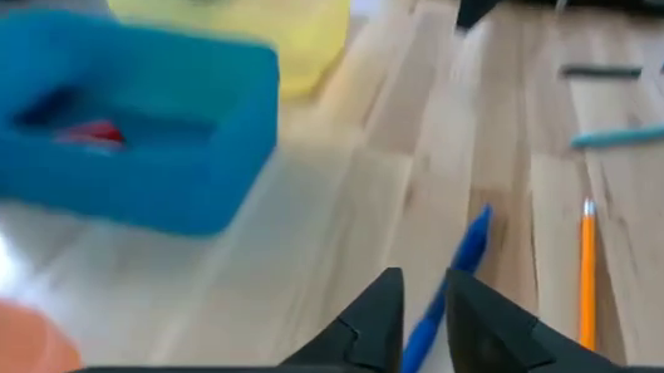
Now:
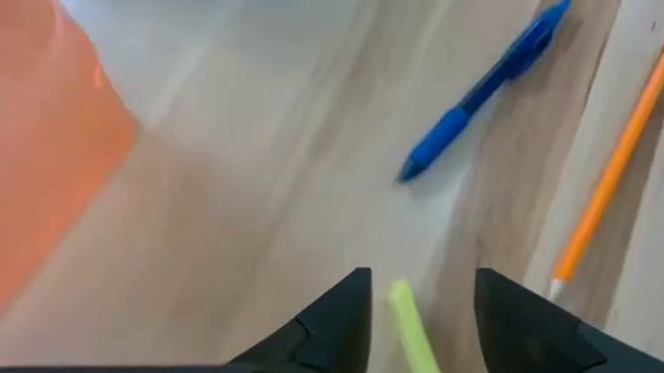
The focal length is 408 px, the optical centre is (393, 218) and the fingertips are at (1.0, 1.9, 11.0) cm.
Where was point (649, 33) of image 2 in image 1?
[564, 216]
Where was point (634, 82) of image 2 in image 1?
[570, 254]
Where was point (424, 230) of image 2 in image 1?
out of view
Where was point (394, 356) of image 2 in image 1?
out of view
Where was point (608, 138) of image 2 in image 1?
[569, 308]
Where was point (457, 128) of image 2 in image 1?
[429, 337]
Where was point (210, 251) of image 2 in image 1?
out of view
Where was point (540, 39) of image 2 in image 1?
[477, 244]
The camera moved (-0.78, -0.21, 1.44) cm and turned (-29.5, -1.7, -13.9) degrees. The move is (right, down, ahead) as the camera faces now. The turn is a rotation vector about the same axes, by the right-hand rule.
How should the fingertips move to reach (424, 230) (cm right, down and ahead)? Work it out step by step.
Match in image 1: out of view, so can't triangulate
Estimated depth ~ 18.9 cm
Right of the camera = (x - centre x) * depth / focal length = (424 - 393) * 18.9 / 408 = 1.4 cm
Down from the camera = (y - centre y) * depth / focal length = (230 - 218) * 18.9 / 408 = 0.6 cm
From the fingertips = (right, down, depth) - fingertips = (1.4, 0.6, 18.9) - (1.0, 1.9, 11.0) = (0.4, -1.3, 7.9) cm
Would closing now pinch that exact spot? no
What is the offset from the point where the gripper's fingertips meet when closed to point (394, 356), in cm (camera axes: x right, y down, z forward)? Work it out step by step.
Match in image 1: out of view, so can't triangulate
Estimated depth ~ 17.5 cm
Right of the camera = (x - centre x) * depth / focal length = (394 - 393) * 17.5 / 408 = 0.0 cm
Down from the camera = (y - centre y) * depth / focal length = (356 - 218) * 17.5 / 408 = 5.9 cm
From the fingertips = (right, down, depth) - fingertips = (0.0, 5.9, 17.5) - (1.0, 1.9, 11.0) = (-1.0, 4.0, 6.5) cm
Would closing now pinch that exact spot? no
